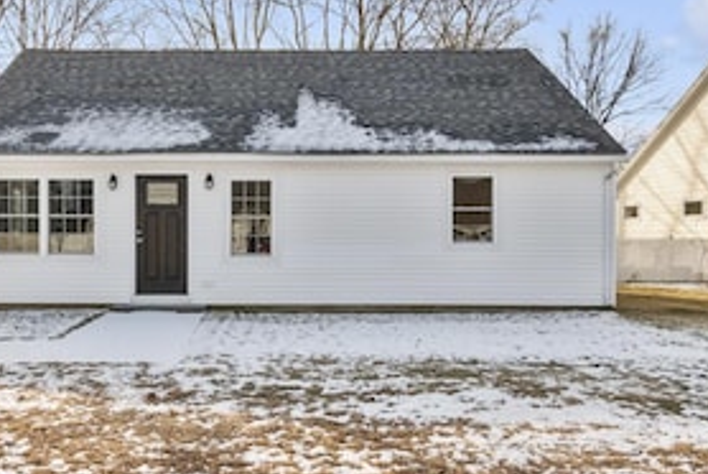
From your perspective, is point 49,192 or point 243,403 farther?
point 49,192

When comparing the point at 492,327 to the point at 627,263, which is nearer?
the point at 492,327

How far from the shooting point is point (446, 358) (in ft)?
27.1

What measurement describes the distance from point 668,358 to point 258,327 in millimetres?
5011

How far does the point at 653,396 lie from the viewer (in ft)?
22.0

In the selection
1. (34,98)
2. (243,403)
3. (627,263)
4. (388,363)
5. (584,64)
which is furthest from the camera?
(584,64)

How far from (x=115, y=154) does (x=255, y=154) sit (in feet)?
7.48

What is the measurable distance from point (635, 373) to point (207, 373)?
4206mm

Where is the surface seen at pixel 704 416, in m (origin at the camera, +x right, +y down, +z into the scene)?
(2.61, 1.37, 6.05)

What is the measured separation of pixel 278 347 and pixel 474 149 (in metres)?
5.48

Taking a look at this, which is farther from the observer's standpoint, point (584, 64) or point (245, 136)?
point (584, 64)

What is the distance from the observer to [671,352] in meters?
8.93

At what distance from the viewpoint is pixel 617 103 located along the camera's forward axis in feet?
116

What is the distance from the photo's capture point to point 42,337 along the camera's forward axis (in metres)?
8.89

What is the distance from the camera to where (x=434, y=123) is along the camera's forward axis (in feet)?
43.5

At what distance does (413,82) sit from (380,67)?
878 mm

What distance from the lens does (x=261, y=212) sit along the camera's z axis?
40.4 ft

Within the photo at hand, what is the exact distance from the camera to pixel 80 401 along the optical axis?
579 centimetres

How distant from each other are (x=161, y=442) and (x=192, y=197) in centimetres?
765

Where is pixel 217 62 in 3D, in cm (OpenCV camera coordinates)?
(-283, -355, 1482)

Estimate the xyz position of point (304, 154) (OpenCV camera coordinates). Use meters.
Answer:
(-0.87, -1.35, 12.08)

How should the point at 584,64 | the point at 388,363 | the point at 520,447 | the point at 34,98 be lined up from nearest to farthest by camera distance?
1. the point at 520,447
2. the point at 388,363
3. the point at 34,98
4. the point at 584,64

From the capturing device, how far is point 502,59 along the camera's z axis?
1538 centimetres
